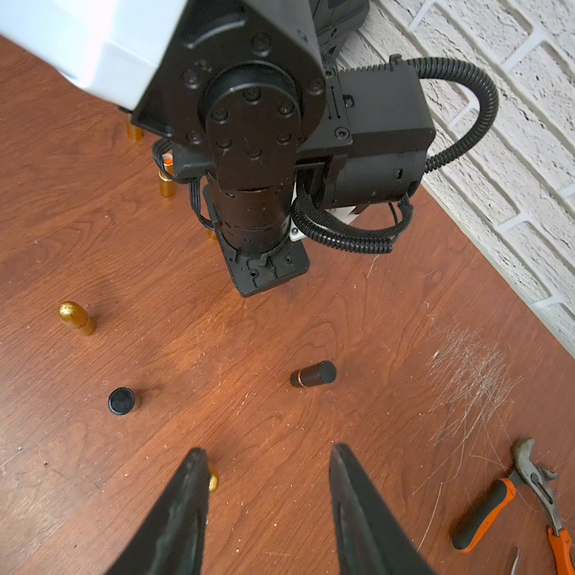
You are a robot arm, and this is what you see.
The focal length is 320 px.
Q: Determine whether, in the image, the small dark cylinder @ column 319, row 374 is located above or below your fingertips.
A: Above.
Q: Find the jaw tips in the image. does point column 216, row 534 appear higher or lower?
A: Lower.
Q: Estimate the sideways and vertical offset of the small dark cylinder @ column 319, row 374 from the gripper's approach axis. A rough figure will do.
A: 4 centimetres to the right, 12 centimetres down.
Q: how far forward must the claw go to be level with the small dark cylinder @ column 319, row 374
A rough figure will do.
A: Approximately 18 centimetres.
